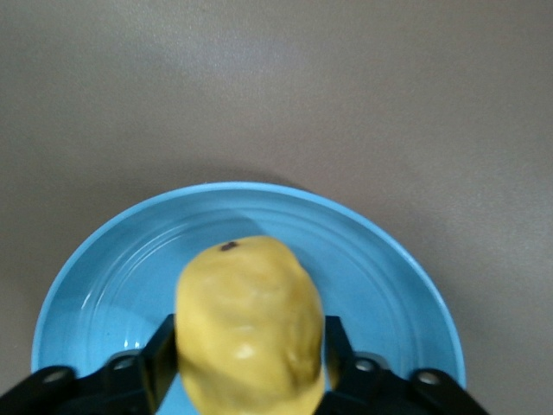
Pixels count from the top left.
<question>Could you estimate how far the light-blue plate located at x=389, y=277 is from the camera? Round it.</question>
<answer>about 16 cm</answer>
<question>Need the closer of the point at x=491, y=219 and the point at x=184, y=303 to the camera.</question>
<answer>the point at x=184, y=303</answer>
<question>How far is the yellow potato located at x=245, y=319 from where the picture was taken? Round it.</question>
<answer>about 12 cm</answer>
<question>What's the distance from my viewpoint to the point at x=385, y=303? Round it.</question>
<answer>about 16 cm</answer>
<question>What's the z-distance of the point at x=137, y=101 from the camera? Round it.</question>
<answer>about 16 cm</answer>
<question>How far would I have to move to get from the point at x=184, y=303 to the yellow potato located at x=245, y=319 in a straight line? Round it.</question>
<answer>about 3 cm</answer>
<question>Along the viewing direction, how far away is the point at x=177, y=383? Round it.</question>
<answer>about 17 cm</answer>
